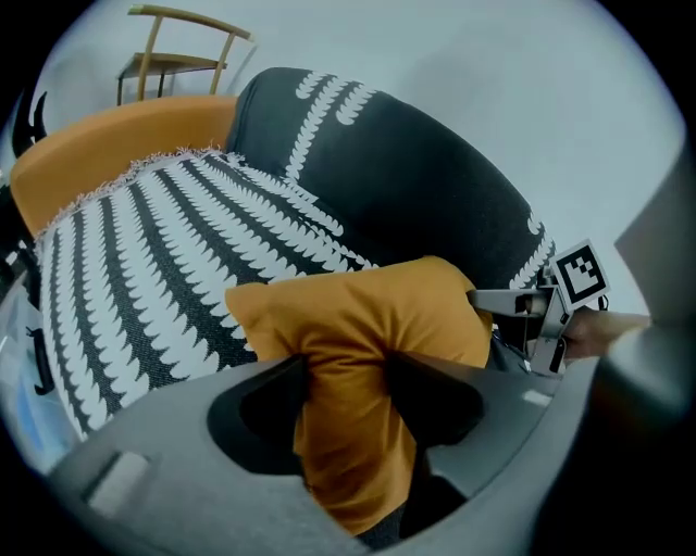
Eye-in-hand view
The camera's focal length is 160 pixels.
Euclidean the large dark patterned pillow at (413, 186)–the surface at (321, 219) ... 196mm
Euclidean the surface at (213, 160)–the surface at (201, 339) ... 419mm
Euclidean the surface at (236, 264)–the surface at (460, 239) ... 388mm
Euclidean the surface at (353, 232)–the surface at (472, 181) ... 265mm
viewer distance to the surface at (353, 232) ... 357mm
estimated depth of the large dark patterned pillow at (413, 186) ... 284mm
more distant: the surface at (321, 219) or the surface at (201, 339) ... the surface at (321, 219)
closest between the surface at (236, 264) and the surface at (460, 239) ... the surface at (236, 264)
